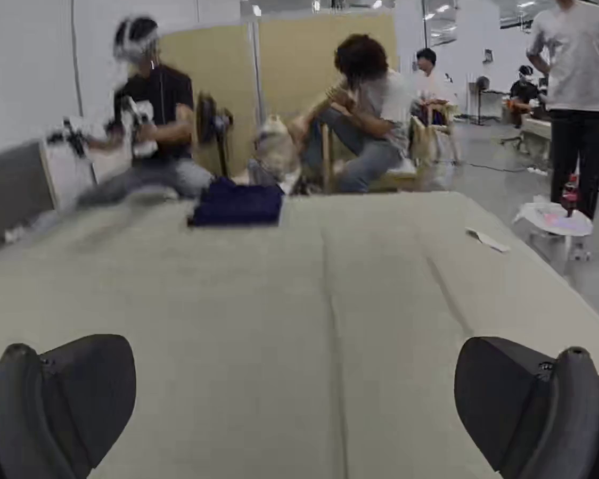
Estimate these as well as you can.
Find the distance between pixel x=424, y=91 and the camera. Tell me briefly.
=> Looks like 115.5 inches.
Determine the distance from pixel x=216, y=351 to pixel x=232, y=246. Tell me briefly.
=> ~15.7 inches
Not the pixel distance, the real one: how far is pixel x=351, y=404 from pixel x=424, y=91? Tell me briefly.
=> About 134.6 inches apart.
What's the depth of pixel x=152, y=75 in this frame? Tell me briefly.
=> Maybe 46.8 inches.
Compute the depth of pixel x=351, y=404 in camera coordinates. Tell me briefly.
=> I'd say 16.4 inches.
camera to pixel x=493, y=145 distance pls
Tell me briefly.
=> The camera is 160.5 inches from pixel x=493, y=145.
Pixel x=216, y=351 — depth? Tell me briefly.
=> Somewhere near 20.8 inches.
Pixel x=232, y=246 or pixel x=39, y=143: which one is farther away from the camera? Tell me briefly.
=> Pixel x=39, y=143 sits farther back.
